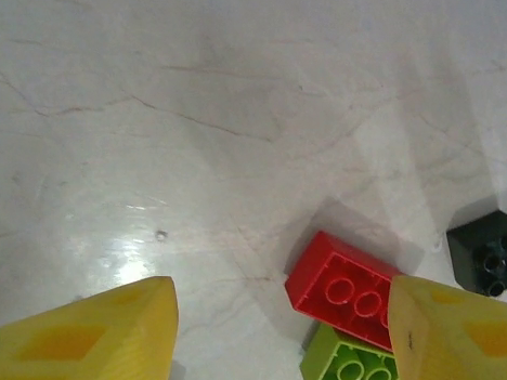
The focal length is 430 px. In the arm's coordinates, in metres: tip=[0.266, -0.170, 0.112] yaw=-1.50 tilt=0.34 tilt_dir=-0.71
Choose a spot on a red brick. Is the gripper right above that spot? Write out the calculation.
Red brick: pixel (346, 289)
Where the gripper would land: (226, 175)
Offset right in the picture ≈ 0.048 m
Offset up in the picture ≈ -0.050 m
Picture right, in the arm's axes = (cos(yaw), sin(yaw)) = (cos(-1.50), sin(-1.50)) = (0.071, -0.997)
Picture up, in the arm's axes = (-sin(yaw), cos(yaw)) = (0.997, 0.071)
Move = offset right × picture right + offset up × picture up = 0.048 × (0.071, -0.997) + (-0.050) × (0.997, 0.071) = (-0.046, -0.051) m
New position = tip + move = (0.266, -0.170) + (-0.046, -0.051) = (0.220, -0.221) m
Distance to move = √((-0.046)² + (-0.051)²) = 0.069 m
Lined up (within 0.02 m)? 0.069 ≥ 0.02, so no
